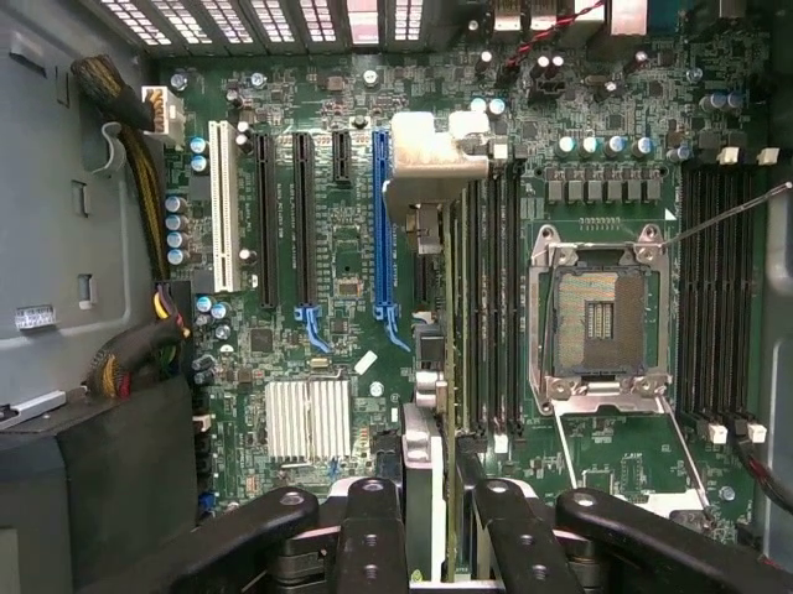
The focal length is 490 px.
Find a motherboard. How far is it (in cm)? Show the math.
Location: (331, 303)
Edges: (195, 302), (758, 281)
Size in the image = √((758 − 195)² + (302 − 281)²) = 563 px
True size ≈ 30.2 cm
Distance = focal length × true size / size in the image = 490 × 30.2 / 563 = 26.3 cm
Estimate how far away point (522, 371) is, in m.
0.264
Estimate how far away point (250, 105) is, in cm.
25.4
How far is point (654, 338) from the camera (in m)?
0.264
